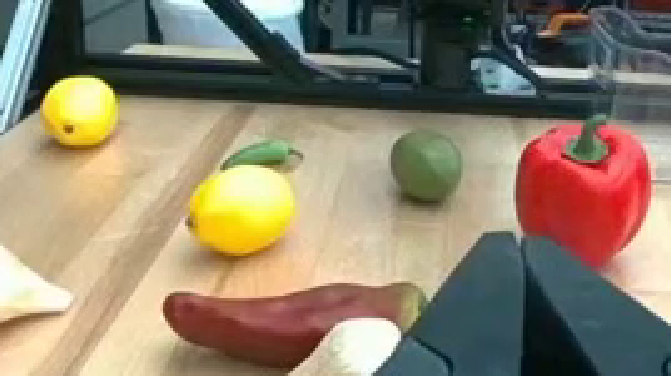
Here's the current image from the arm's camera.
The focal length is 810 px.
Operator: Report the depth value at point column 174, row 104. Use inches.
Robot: 30.3 inches
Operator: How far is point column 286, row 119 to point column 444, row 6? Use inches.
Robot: 6.8 inches
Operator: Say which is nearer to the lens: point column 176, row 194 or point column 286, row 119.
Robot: point column 176, row 194
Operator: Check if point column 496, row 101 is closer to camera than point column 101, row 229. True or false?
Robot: false
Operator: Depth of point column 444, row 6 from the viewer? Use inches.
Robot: 28.4 inches
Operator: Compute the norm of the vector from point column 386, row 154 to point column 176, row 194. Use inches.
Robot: 6.7 inches
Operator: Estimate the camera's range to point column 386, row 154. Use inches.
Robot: 26.0 inches
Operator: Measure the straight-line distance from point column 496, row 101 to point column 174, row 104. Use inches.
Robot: 11.7 inches
